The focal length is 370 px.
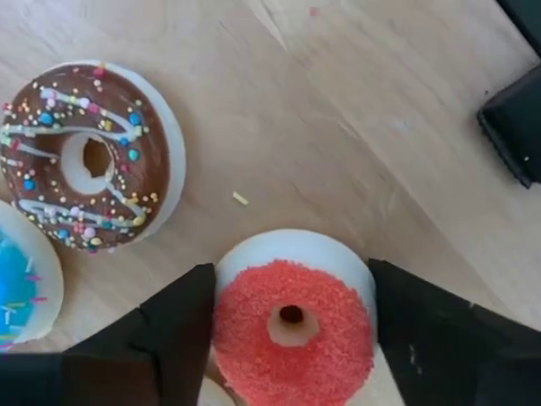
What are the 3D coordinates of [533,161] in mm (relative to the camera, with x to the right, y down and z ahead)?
(65, -10, 92)

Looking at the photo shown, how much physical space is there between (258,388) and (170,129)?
72 millimetres

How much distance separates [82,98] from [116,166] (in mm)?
17

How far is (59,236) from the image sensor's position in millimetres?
91

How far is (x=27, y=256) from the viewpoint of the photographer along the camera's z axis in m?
0.099

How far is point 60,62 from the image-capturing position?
10.0 cm

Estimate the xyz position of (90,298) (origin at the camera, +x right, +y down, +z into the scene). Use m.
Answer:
(-0.060, 0.032, 0.118)

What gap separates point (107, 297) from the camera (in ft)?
0.384

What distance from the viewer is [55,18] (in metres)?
0.098

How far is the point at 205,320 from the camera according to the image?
8.8cm

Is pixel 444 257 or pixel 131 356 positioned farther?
pixel 444 257

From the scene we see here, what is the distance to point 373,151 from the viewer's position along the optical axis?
103mm

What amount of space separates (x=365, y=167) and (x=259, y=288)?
4.5cm

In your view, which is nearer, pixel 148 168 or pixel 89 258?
pixel 148 168

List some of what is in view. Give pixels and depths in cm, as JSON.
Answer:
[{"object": "tiny red donut", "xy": [287, 325], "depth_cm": 9.7}]

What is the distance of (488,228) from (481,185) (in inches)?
0.51

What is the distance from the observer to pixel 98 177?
0.096 meters

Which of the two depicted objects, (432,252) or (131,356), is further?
(432,252)
